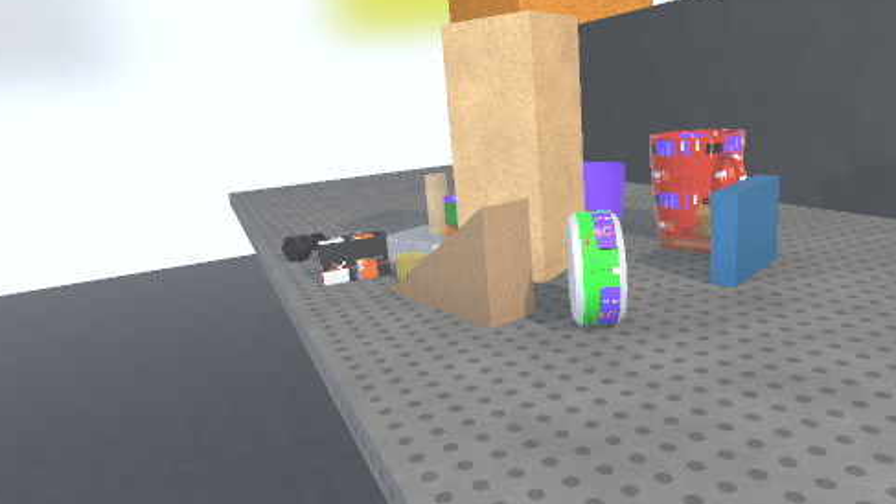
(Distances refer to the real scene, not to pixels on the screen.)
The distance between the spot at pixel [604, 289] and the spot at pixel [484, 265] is 9.2 cm.
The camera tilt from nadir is 76°.
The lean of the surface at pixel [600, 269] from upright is 14°.
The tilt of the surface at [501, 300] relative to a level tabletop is 90°.
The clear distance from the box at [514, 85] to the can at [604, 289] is 6.3 cm.
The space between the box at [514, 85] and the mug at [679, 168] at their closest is 9.5 cm.
